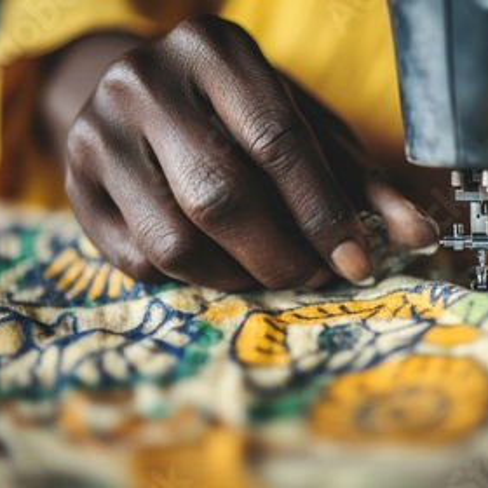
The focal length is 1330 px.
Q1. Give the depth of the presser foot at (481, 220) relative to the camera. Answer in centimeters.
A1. It's roughly 45 centimeters from the lens.

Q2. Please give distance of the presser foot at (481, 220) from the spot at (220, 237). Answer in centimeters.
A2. I'd say 9 centimeters.

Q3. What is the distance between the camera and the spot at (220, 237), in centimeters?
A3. 44 centimeters or so.

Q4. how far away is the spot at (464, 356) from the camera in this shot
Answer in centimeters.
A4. It's roughly 39 centimeters from the lens.

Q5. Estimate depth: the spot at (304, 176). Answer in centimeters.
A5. Looks like 44 centimeters.

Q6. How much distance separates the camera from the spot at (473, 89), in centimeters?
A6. Roughly 41 centimeters.

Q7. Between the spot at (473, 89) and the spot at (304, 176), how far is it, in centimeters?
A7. Close to 7 centimeters.

